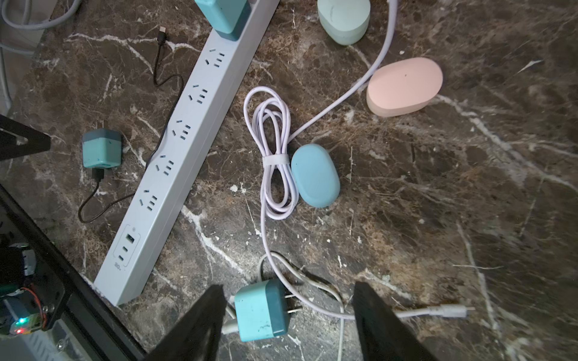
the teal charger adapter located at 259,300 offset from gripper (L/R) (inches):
1.1 to the left
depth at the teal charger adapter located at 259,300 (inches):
7.3
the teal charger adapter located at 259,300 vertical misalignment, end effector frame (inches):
3.4 down
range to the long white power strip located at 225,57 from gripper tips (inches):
9.0
